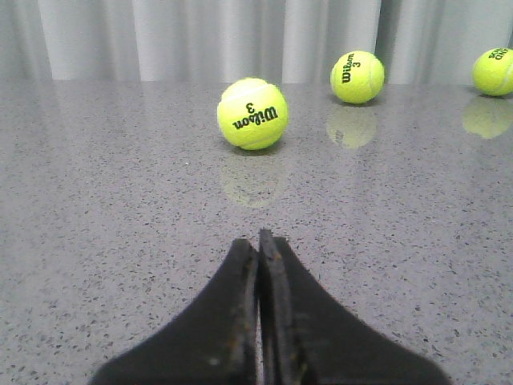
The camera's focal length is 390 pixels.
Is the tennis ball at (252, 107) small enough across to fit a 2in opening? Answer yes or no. No
